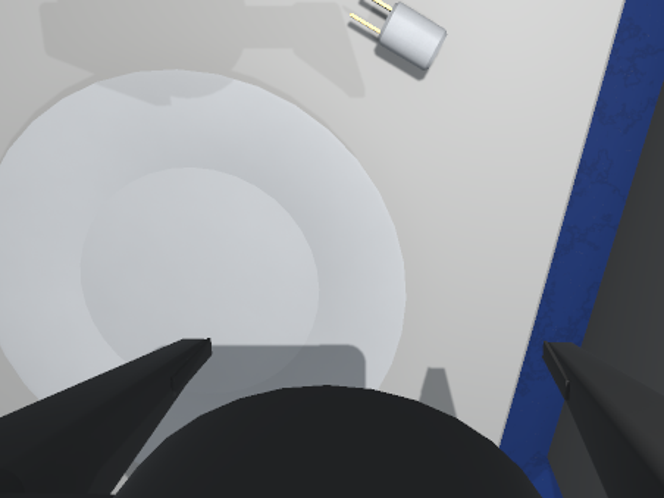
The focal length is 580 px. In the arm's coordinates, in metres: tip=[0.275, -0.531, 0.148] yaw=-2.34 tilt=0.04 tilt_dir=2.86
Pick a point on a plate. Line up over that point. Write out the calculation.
Plate: pixel (188, 244)
Where the gripper would land: (392, 209)
Gap right in the picture ≈ -0.124 m
Gap up in the picture ≈ -0.021 m
Picture right, in the arm's axes = (cos(yaw), sin(yaw)) = (cos(-2.34), sin(-2.34)) = (-0.696, -0.718)
Picture up, in the arm's axes = (-sin(yaw), cos(yaw)) = (0.718, -0.696)
Move = gap right * picture right + gap up * picture up = -0.124 * (-0.696, -0.718) + (-0.021) * (0.718, -0.696) = (0.071, 0.104) m
Goal = tip + move = (0.275, -0.531) + (0.071, 0.104) = (0.346, -0.427) m
Length of the move = sqrt(0.071^2 + 0.104^2) = 0.126 m
Lined up already (within 0.02 m)? 0.126 >= 0.02, so no
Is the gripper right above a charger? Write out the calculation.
Charger: pixel (409, 34)
Where the gripper would land: (392, 209)
Gap right in the picture ≈ 0.009 m
Gap up in the picture ≈ 0.096 m
Picture right, in the arm's axes = (cos(yaw), sin(yaw)) = (cos(-2.34), sin(-2.34)) = (-0.696, -0.718)
Picture up, in the arm's axes = (-sin(yaw), cos(yaw)) = (0.718, -0.696)
Move = gap right * picture right + gap up * picture up = 0.009 * (-0.696, -0.718) + 0.096 * (0.718, -0.696) = (0.063, -0.073) m
Goal = tip + move = (0.275, -0.531) + (0.063, -0.073) = (0.338, -0.604) m
Length of the move = sqrt(0.063^2 + (-0.073)^2) = 0.096 m
Lined up (within 0.02 m)? 0.096 >= 0.02, so no
